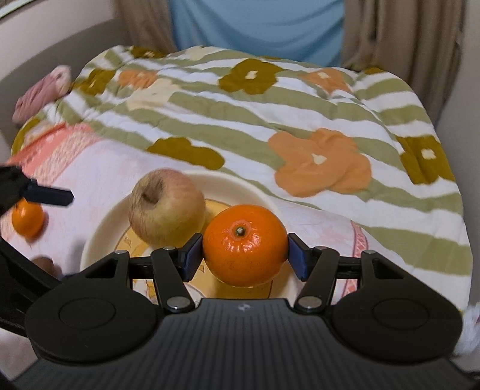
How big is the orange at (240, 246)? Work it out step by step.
Real size ≈ 4.9 cm
Opposite edges: (203, 246), (287, 246)
Apparent size = 287 - 203 = 84 px
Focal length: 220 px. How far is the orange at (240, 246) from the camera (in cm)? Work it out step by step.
Distance = focal length × real size / apparent size = 220 × 4.9 / 84 = 12.8 cm
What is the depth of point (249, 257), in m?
0.11
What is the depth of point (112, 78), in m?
0.90
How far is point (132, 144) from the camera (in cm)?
65.5
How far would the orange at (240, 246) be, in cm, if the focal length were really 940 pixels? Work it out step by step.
Distance = focal length × real size / apparent size = 940 × 4.9 / 84 = 54.8 cm
